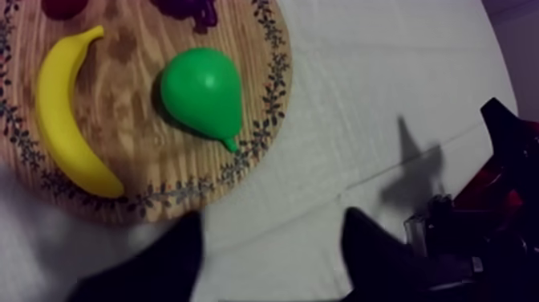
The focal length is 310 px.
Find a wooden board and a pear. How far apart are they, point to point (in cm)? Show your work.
Wooden board: at (132, 140), depth ≈ 26.3 cm
Pear: at (202, 91), depth ≈ 24.0 cm
Offset in the image plane ≈ 8.0 cm
Depth offset = 26.3 − 24.0 = 2.3 cm
Distance = √(offset in the image plane² + depth offset²) = √(8.0² + 2.3²) = 8.3 cm
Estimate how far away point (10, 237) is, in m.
0.20
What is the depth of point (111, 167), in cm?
25.0
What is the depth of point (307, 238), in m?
0.34
